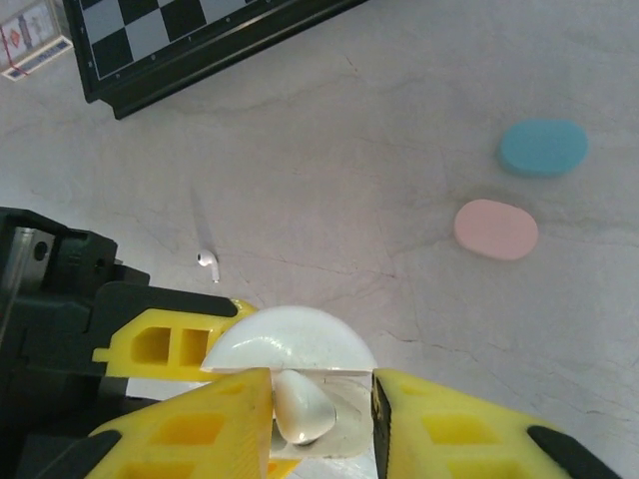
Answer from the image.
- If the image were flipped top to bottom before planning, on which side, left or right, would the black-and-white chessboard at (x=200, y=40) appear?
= left
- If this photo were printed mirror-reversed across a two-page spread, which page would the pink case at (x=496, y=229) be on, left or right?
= left
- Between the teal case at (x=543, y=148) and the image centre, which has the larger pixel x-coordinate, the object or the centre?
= the object
